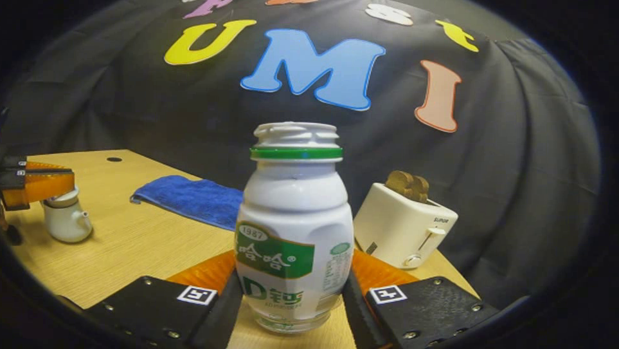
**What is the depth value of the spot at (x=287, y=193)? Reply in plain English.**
The scene depth at the spot at (x=287, y=193) is 7.9 cm.

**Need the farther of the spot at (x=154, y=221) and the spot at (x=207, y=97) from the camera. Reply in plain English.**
Of the spot at (x=154, y=221) and the spot at (x=207, y=97), the more remote from the camera is the spot at (x=207, y=97).

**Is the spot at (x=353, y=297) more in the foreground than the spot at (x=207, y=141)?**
yes

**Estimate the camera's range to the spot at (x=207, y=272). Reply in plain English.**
The depth of the spot at (x=207, y=272) is 8.8 cm.

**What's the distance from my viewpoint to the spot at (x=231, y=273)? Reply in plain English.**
The range from the camera to the spot at (x=231, y=273) is 9.4 cm.

